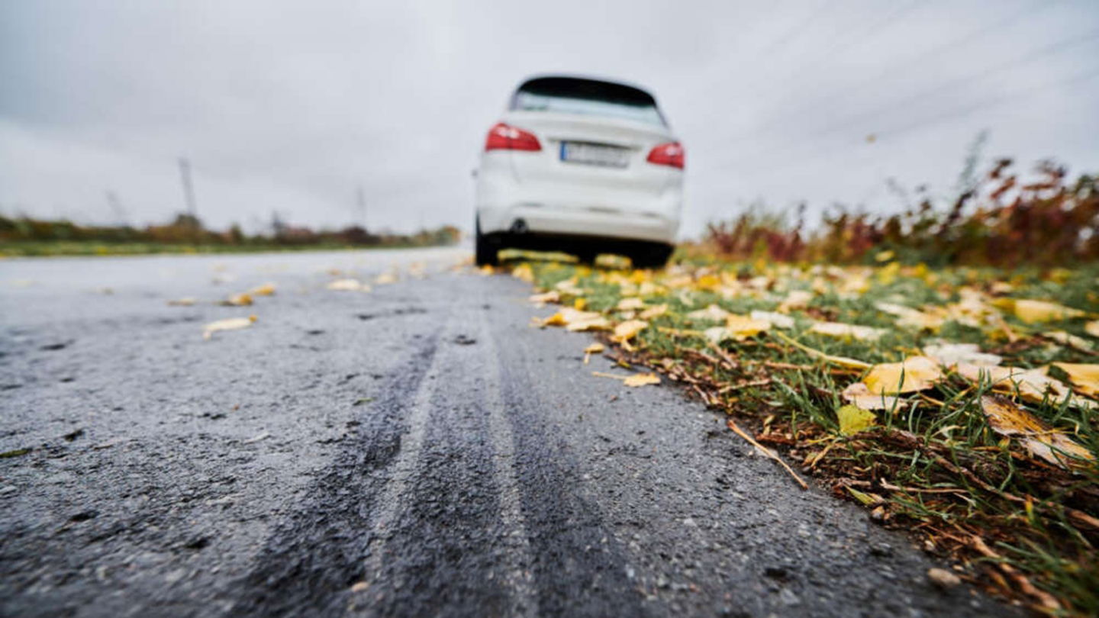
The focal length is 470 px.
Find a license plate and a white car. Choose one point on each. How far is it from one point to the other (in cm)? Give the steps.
License plate: at (594, 154), depth ≈ 371.0 cm
White car: at (581, 174), depth ≈ 369.8 cm
Gap across the image ≈ 19.4 cm
Depth gap = 371.0 − 369.8 = 1.2 cm
Straight-line distance = √(gap across the image² + depth gap²) = √(19.4² + 1.2²) = 19.4 cm
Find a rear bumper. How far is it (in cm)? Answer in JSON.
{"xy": [576, 209], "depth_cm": 370.4}
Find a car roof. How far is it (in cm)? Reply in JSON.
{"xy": [587, 87], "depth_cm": 417.6}
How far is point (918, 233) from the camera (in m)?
5.866
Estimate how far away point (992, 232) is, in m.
5.513
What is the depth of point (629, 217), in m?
3.779
